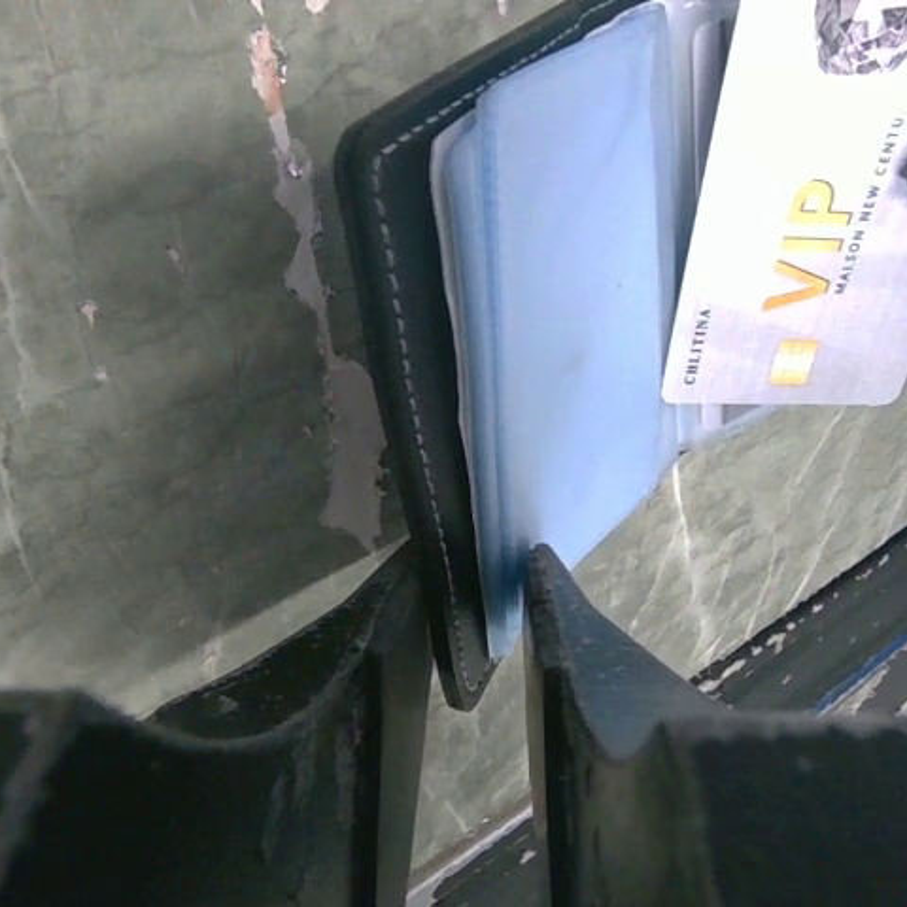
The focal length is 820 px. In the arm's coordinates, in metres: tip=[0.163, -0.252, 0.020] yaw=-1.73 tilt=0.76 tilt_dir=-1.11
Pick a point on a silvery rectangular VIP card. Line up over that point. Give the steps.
Silvery rectangular VIP card: pixel (830, 227)
Going straight down, the gripper lands at: (478, 554)
Offset right in the picture ≈ 0.071 m
Offset up in the picture ≈ 0.053 m
Picture right, in the arm's axes = (cos(yaw), sin(yaw)) = (cos(-1.73), sin(-1.73)) = (-0.159, -0.987)
Picture up, in the arm's axes = (-sin(yaw), cos(yaw)) = (0.987, -0.159)
Move = offset right × picture right + offset up × picture up = 0.071 × (-0.159, -0.987) + 0.053 × (0.987, -0.159) = (0.041, -0.079) m
Target = tip + move = (0.163, -0.252) + (0.041, -0.079) = (0.204, -0.331) m
Distance to move = √(0.041² + (-0.079)²) = 0.089 m
Lined up to begin with (within 0.02 m)? 0.089 ≥ 0.02, so no
